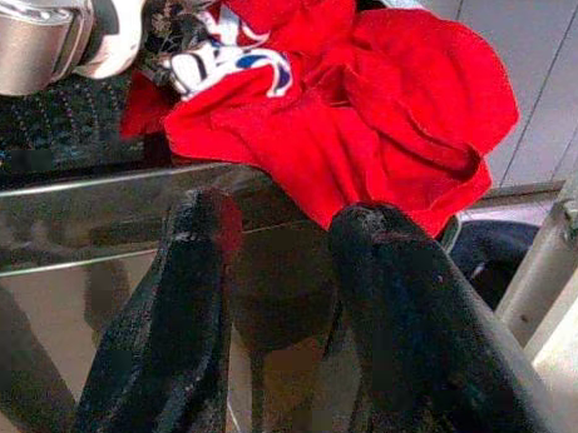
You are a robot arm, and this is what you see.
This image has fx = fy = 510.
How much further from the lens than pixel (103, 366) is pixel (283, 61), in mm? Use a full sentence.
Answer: Pixel (283, 61) is farther from the camera than pixel (103, 366) by 242mm.
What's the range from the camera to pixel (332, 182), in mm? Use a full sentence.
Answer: Measured from the camera, pixel (332, 182) is 267mm away.
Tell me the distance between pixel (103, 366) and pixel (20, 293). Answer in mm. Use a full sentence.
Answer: The direct distance between pixel (103, 366) and pixel (20, 293) works out to 277mm.
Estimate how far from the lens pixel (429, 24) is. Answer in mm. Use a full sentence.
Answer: Measured from the camera, pixel (429, 24) is 295mm away.
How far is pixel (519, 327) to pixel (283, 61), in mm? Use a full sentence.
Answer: As the crow flies, pixel (519, 327) to pixel (283, 61) is 227mm.
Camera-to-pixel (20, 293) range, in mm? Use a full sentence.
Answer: From the viewpoint of this photo, pixel (20, 293) is 300mm away.
